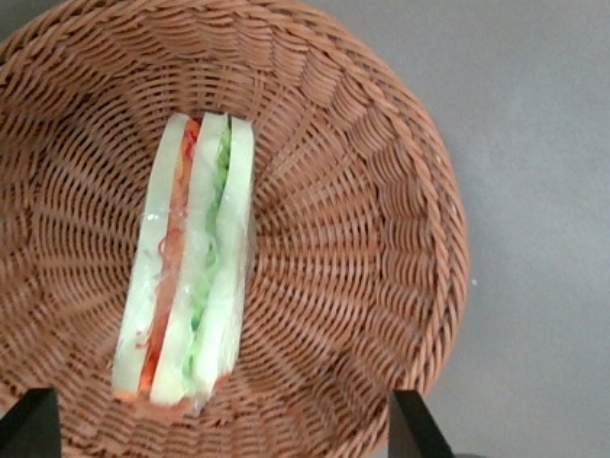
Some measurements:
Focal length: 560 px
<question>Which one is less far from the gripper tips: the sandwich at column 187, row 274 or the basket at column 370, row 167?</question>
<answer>The sandwich</answer>
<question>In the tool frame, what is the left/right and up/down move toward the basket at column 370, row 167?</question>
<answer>Right by 6.9 cm, up by 5.4 cm</answer>
